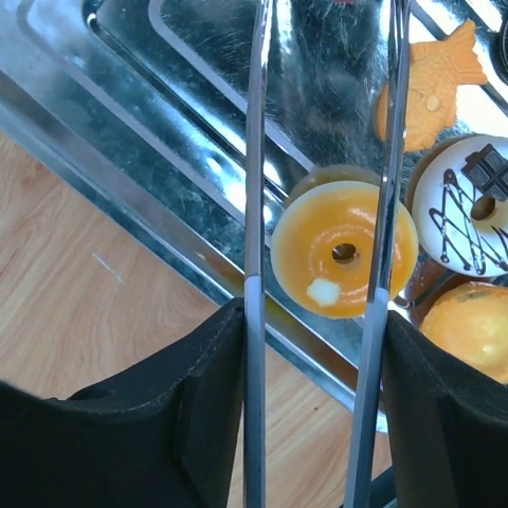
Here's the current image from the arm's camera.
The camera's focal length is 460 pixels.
> From this camera angle, which side of the orange donut seen at (342, 249) should you avoid searching to find the white chocolate-drizzled donut seen at (487, 206): right or left?
left
> The white chocolate-drizzled donut seen at (487, 206) sits toward which compass direction, west or east, if this photo was taken with the camera level and looking north?
east
> In a left-right mirrored copy of this photo, which side shows the steel tray seen at (21, 106), right or left?
right
> Imagine wiping the image blank with a sideways stroke beginning at the right border. Does the steel tray seen at (21, 106) vanish ahead of the centre point?
no
